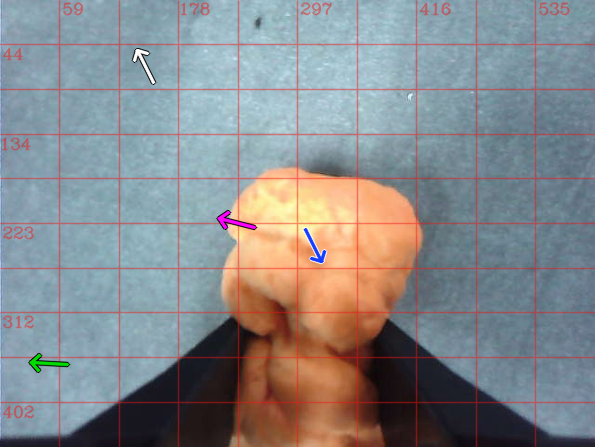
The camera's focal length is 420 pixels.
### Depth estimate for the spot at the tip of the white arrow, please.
Approx. 17 centimeters

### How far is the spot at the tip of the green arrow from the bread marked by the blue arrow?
Approx. 13 centimeters

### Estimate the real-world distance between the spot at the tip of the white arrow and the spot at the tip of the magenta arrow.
Approx. 8 centimeters

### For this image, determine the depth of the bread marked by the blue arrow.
Approx. 9 centimeters

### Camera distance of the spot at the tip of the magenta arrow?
Approx. 15 centimeters

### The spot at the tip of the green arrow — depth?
Approx. 16 centimeters

